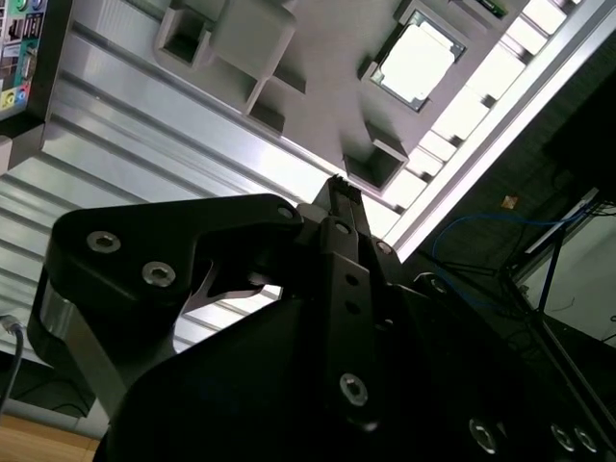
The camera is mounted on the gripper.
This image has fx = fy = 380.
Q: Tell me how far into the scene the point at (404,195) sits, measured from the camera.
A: Roughly 14.1 in.
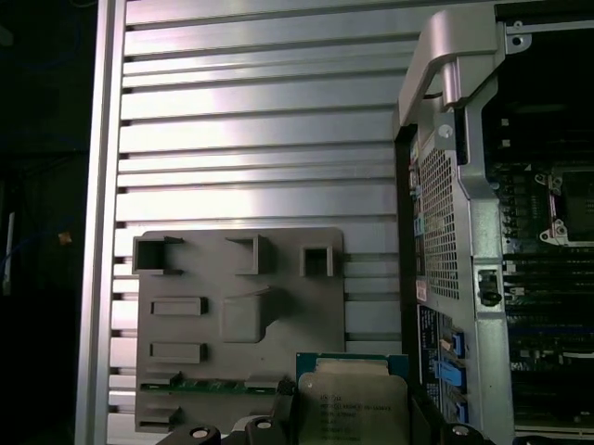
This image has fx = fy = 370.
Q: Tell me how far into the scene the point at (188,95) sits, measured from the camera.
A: Roughly 16.5 in.
